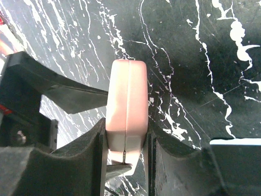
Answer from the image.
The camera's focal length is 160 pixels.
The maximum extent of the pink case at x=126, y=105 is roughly 7.5 cm.
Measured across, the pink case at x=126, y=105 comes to 2.9 cm.
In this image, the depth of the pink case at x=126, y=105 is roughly 10.9 cm.
